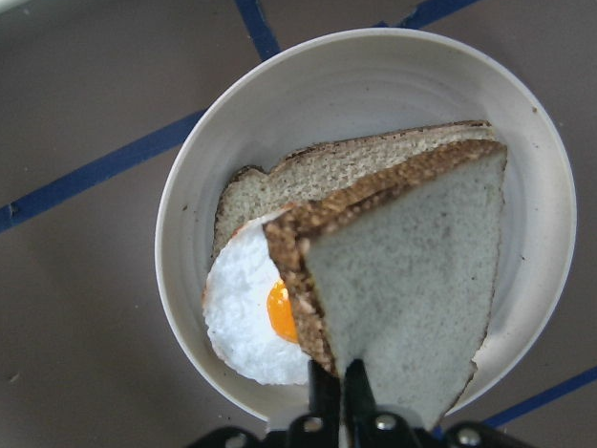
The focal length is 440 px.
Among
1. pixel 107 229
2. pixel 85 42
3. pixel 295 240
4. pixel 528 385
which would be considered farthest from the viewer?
pixel 528 385

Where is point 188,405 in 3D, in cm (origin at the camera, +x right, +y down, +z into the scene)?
(-6.1, 10.1, 24.7)

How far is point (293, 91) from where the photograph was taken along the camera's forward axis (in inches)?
7.54

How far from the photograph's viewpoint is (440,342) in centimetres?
17.0

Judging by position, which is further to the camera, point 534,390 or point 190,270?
point 534,390

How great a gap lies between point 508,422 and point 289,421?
0.22 meters

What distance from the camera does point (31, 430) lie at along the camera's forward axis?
240 millimetres

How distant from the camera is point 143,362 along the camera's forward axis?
0.24m

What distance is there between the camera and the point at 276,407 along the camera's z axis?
0.739ft

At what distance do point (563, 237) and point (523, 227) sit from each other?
0.72 inches

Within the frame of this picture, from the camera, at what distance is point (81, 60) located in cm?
19.4

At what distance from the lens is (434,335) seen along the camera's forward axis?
16.4cm

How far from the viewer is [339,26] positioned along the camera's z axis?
201mm

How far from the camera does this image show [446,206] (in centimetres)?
13.8

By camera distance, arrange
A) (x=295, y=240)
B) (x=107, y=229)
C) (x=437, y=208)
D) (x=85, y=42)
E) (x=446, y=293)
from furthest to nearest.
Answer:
1. (x=107, y=229)
2. (x=85, y=42)
3. (x=446, y=293)
4. (x=437, y=208)
5. (x=295, y=240)

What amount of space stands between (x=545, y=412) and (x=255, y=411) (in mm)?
189

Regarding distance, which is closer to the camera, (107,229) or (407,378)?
(407,378)

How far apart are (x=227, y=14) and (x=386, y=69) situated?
2.91 inches

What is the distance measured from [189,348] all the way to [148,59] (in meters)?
0.13

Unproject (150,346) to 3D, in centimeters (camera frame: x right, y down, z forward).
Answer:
(-7.8, 6.5, 23.4)

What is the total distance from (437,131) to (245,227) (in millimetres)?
98

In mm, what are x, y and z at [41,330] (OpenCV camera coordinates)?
(-130, 54, 225)

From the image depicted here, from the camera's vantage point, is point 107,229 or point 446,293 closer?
point 446,293
